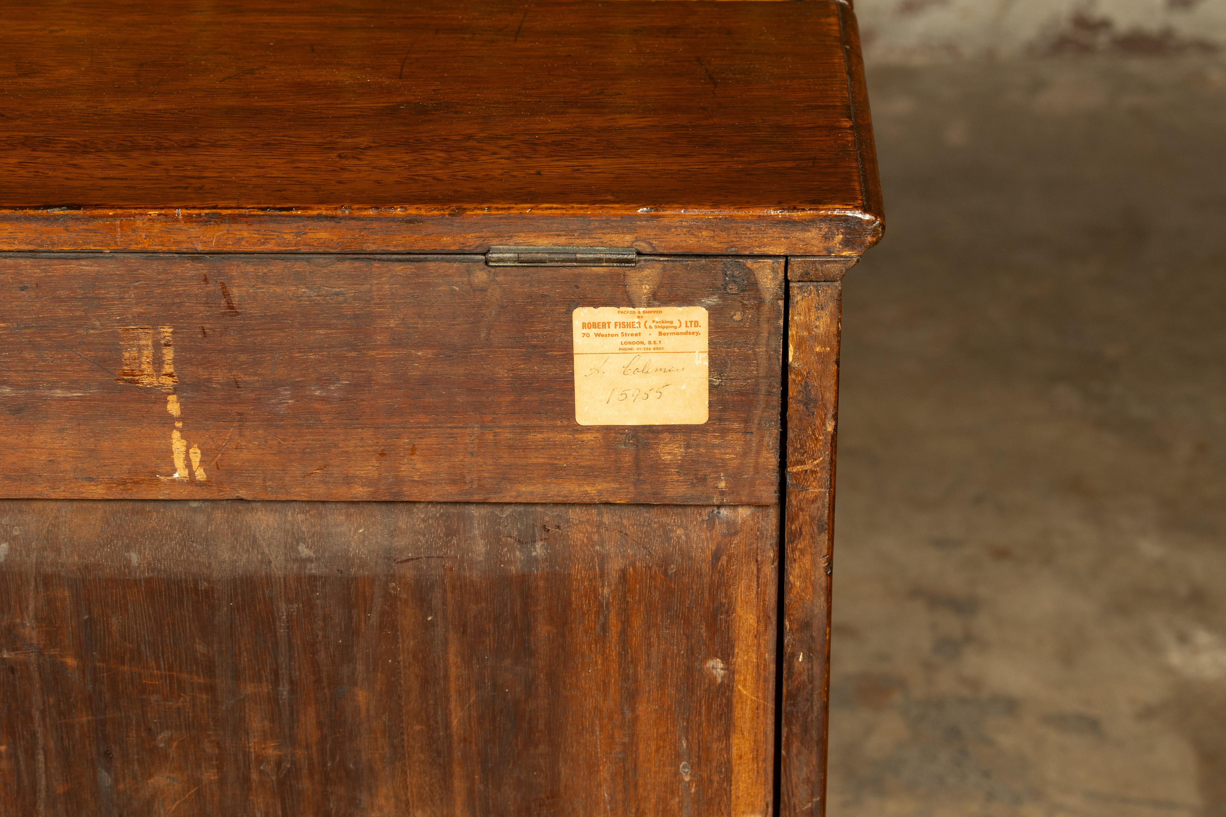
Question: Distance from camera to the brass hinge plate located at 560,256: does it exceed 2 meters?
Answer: Nope

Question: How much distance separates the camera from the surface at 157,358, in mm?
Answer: Approximately 839 millimeters

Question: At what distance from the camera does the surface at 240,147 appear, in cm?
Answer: Approximately 85.3 centimeters

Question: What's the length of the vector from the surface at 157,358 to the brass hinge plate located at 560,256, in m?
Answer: Approximately 0.185 meters

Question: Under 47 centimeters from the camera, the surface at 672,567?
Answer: Nope

